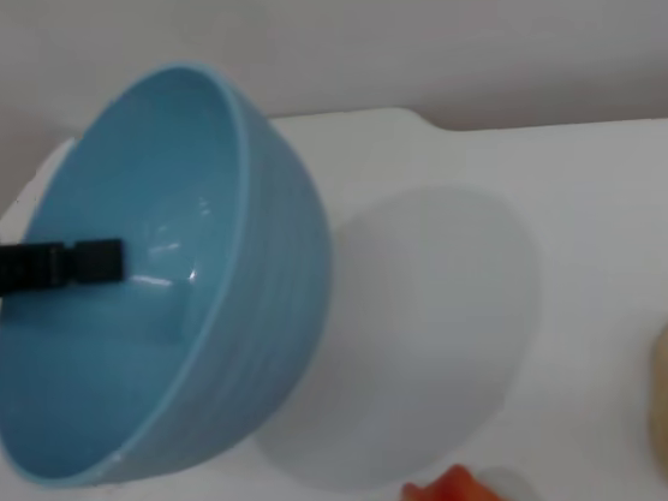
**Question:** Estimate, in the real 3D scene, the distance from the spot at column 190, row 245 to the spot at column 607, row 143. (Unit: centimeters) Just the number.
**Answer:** 19.2

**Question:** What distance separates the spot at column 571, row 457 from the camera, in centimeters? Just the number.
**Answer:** 25.3

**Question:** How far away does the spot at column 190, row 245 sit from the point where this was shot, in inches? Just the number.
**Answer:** 12.1

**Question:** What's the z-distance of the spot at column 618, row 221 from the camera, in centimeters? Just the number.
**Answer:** 30.2

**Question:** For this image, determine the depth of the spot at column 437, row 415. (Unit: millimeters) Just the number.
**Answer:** 290

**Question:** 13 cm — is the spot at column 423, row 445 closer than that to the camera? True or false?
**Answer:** False.

